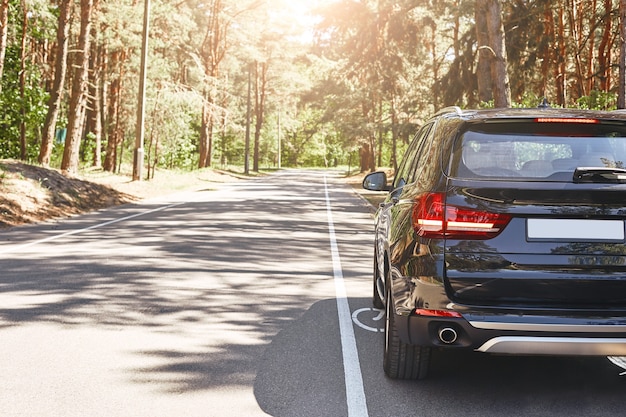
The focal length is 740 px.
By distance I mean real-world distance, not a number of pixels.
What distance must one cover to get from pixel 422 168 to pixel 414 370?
4.47 ft

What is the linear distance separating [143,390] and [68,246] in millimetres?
7671

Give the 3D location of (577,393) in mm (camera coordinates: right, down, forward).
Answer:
(1725, 1206, 4844)

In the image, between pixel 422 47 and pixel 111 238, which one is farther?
pixel 422 47

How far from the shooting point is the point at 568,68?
37.1 meters

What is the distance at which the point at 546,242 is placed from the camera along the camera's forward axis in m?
4.27

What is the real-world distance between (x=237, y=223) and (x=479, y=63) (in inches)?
400

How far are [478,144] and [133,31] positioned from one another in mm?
30843

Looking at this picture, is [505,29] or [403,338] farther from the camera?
[505,29]

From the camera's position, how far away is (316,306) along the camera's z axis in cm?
756

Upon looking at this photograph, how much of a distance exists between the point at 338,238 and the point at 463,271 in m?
9.87

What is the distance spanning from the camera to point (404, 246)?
15.6ft

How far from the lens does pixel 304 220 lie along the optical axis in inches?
714

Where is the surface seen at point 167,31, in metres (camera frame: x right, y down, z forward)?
(-7.55, -9.18, 38.53)

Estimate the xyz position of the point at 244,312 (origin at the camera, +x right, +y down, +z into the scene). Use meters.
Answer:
(-0.66, 1.00, 7.16)

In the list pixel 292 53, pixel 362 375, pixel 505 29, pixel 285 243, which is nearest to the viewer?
pixel 362 375

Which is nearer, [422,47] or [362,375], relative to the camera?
[362,375]

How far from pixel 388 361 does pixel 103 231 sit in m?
10.3

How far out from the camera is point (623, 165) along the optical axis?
14.7 ft

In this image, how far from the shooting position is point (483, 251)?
4.30 metres

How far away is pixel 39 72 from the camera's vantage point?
1351 inches

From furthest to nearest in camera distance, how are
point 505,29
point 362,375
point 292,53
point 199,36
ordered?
point 292,53 > point 199,36 > point 505,29 > point 362,375

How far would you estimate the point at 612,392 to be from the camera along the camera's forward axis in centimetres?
487
